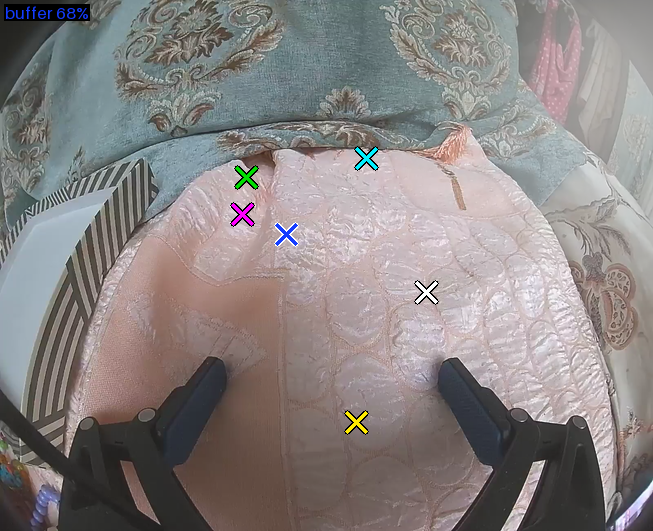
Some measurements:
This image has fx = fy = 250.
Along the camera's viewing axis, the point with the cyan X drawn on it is 19.1 cm out.
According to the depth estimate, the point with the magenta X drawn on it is 14.4 cm from the camera.
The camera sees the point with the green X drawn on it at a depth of 15.4 cm.
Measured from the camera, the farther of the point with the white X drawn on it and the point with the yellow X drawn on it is the point with the white X drawn on it.
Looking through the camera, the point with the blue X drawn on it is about 12.6 cm away.
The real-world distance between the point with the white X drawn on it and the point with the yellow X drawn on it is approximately 7.4 cm.
